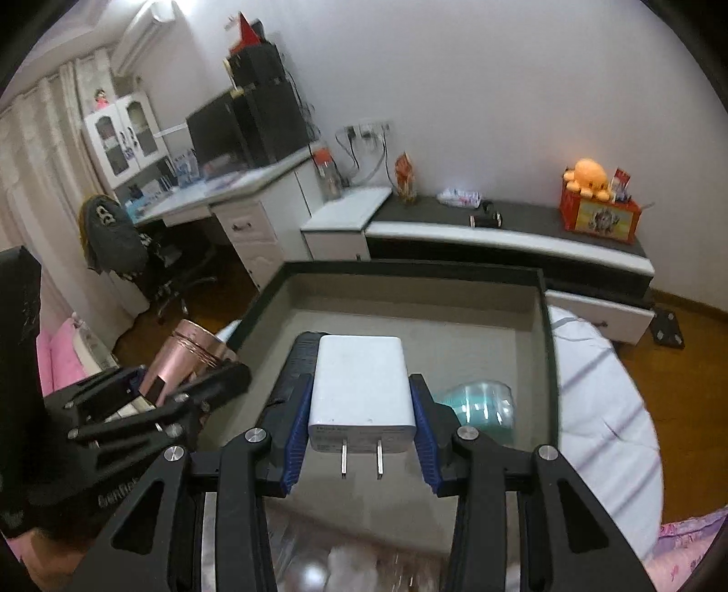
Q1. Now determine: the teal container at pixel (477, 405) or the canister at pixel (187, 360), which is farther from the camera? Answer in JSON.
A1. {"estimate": "teal container"}

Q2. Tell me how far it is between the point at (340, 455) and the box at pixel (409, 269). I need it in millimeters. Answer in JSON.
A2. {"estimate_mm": 184}

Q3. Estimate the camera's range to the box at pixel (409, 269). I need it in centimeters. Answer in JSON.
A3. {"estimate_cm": 27.4}

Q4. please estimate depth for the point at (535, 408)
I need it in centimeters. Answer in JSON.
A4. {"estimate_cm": 18.0}

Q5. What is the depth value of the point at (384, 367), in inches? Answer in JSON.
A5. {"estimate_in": 4.4}

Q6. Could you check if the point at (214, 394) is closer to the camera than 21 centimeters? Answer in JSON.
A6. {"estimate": true}

